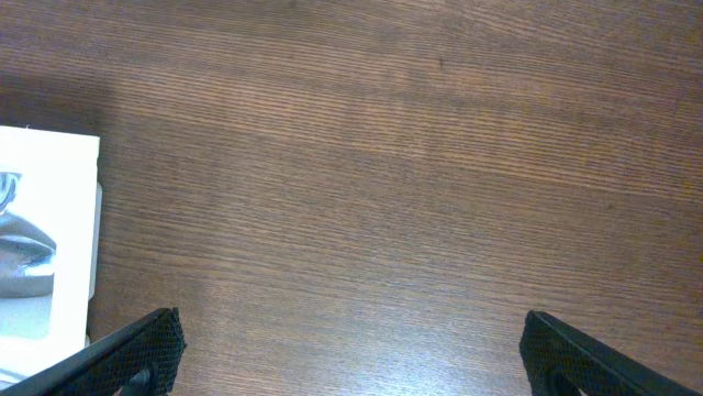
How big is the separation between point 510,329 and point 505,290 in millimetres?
28

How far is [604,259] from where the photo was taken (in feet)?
0.84

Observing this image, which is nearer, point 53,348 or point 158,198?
point 53,348

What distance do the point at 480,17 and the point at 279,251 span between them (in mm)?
217

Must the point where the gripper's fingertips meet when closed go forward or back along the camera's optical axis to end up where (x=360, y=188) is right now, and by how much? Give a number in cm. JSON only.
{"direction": "forward", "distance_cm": 15.3}

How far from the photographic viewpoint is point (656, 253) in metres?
0.26

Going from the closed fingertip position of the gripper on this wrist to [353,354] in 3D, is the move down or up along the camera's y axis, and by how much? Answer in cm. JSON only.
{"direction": "down", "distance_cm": 7.5}

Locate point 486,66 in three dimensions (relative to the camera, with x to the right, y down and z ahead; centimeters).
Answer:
(9.8, -9.2, 25.1)

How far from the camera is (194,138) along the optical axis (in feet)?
0.80

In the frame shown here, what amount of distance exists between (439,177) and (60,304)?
0.786ft

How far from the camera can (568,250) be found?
254 mm

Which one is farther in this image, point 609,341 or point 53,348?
point 609,341

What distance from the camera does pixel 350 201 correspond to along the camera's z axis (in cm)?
24.8

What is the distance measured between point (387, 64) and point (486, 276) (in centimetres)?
16.5

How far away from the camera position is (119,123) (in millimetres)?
242

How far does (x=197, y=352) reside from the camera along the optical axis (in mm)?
244

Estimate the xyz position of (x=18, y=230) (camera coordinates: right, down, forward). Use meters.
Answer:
(-0.220, 0.023, 0.235)

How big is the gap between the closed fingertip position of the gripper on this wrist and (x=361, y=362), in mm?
174

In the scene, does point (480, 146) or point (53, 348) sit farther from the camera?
point (480, 146)

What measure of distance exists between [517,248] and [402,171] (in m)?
0.10

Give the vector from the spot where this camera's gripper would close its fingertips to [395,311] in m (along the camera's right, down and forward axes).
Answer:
(0.034, 0.046, 0.154)

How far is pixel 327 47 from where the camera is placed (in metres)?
0.25

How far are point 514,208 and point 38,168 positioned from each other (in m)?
0.29

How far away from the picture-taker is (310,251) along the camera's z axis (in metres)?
0.25

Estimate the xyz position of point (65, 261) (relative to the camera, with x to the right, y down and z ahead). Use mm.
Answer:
(-154, 35, 192)
